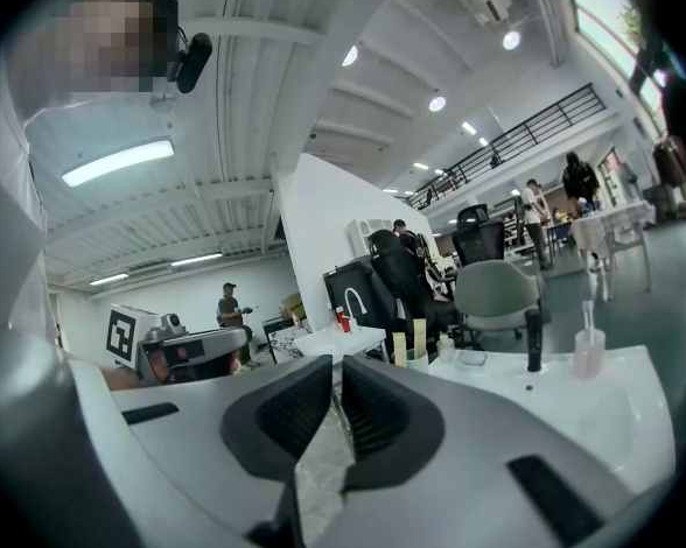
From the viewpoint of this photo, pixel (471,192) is 4.35 m away.
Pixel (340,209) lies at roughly 3.07 m from the camera.
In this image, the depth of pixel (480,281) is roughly 0.68 m.
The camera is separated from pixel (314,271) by 1.90 m.
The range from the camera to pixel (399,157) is 5.71 m.
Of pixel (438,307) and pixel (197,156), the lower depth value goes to pixel (438,307).
